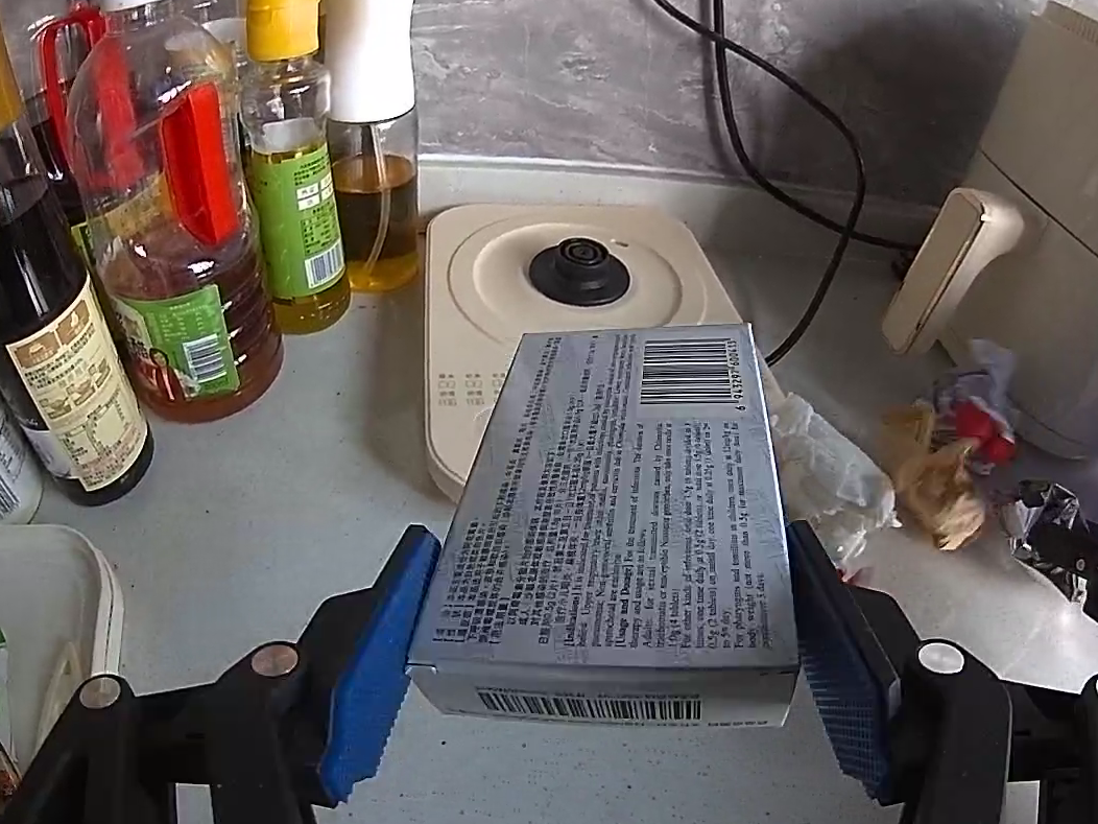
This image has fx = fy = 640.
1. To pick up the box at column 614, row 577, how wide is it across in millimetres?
58 millimeters
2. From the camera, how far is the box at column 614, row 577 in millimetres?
98 millimeters
